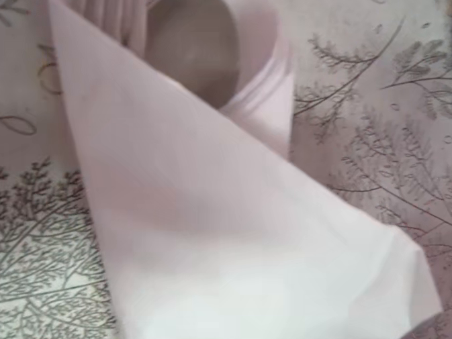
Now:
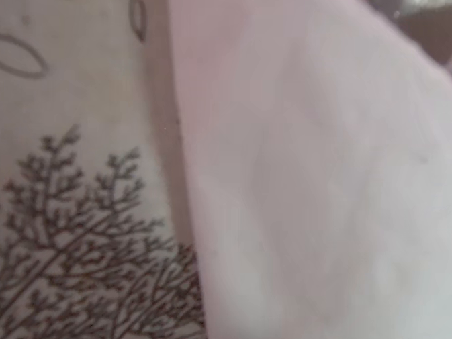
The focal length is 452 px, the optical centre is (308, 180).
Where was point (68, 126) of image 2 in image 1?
[45, 157]
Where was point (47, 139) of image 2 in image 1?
[34, 164]
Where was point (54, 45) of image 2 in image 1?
[39, 120]
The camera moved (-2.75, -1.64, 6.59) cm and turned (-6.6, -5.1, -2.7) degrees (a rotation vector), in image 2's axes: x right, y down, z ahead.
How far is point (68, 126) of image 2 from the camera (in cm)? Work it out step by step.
Match in image 1: (45, 157)
Lens distortion: small
With the camera's turn undone = (45, 157) rotated by (6.6, 5.1, 2.7) degrees = (96, 95)
Shift in y = 95 - 126 = -31 px
Pixels from centre = 95 - 180 = -85 px
Depth = (focal length * move down - pixels from centre * move ahead) / shift = (452 * (-1.64) - (-85) * 6.59) / (-31) = (-741.28 - (-560.15)) / (-31) = -181.13 / (-31) = 5.8 cm
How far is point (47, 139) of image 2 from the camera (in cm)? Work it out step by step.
Match in image 1: (34, 164)
Lens distortion: small
With the camera's turn undone = (34, 164) rotated by (6.6, 5.1, 2.7) degrees = (86, 102)
Shift in x = 86 - 47 = 39 px
Pixels from centre = 86 - 308 = -222 px
Depth = (focal length * move right - pixels from centre * move ahead) / shift = (452 * (-2.75) - (-222) * 6.59) / 39 = (-1243 - (-1462.98)) / 39 = 219.98 / 39 = 5.6 cm
